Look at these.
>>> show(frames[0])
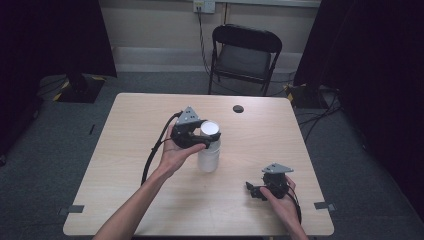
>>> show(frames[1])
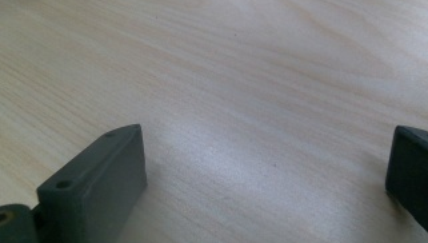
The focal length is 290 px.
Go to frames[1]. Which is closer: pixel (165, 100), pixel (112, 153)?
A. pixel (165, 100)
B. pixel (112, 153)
B
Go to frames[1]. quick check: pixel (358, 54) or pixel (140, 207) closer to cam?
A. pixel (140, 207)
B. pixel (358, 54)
A
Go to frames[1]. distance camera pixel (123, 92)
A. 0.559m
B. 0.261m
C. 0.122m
C
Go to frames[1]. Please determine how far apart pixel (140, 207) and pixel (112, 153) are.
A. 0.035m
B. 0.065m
A
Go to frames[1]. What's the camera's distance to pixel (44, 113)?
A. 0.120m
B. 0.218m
A
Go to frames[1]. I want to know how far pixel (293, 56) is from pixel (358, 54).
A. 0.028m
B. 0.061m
A
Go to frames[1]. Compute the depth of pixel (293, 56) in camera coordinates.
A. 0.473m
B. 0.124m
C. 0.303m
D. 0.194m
B
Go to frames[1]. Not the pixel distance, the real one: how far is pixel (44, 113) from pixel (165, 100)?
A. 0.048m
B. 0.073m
A
